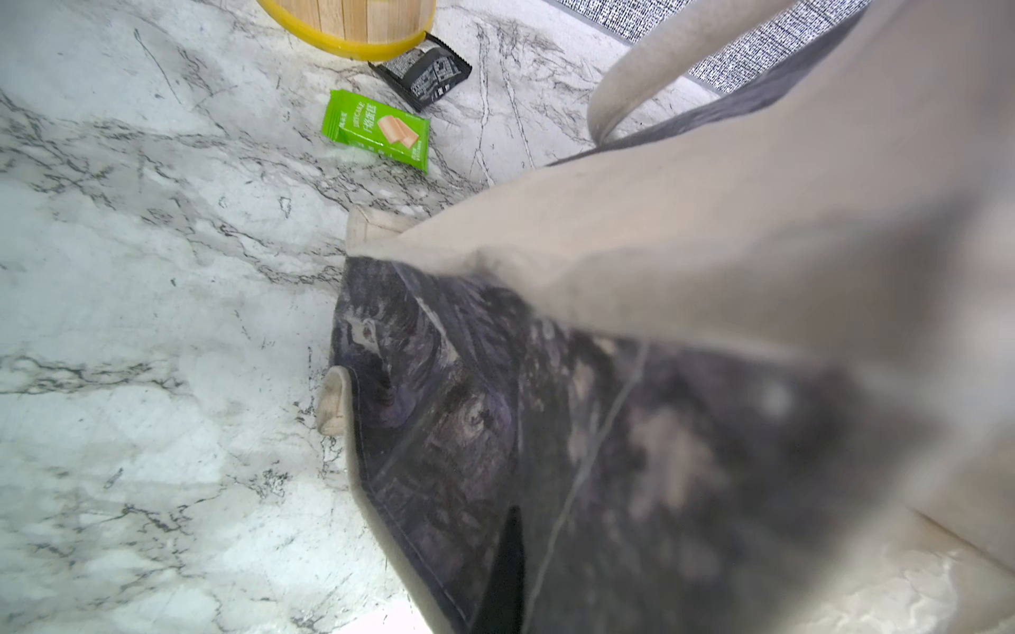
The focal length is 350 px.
I'm curious, is the green packet @ (378, 132) narrower than 2 centimeters?
[A] Yes [B] No
B

For the black packet @ (425, 77) to reach the location of the green packet @ (378, 132), what distances along the camera's left/right, up/down and forward/back are needed?
[A] 3 centimeters to the left, 6 centimeters down, 2 centimeters back [B] 3 centimeters to the right, 6 centimeters up, 2 centimeters back [C] 3 centimeters to the right, 6 centimeters down, 2 centimeters back [D] 3 centimeters to the left, 6 centimeters up, 2 centimeters back
A

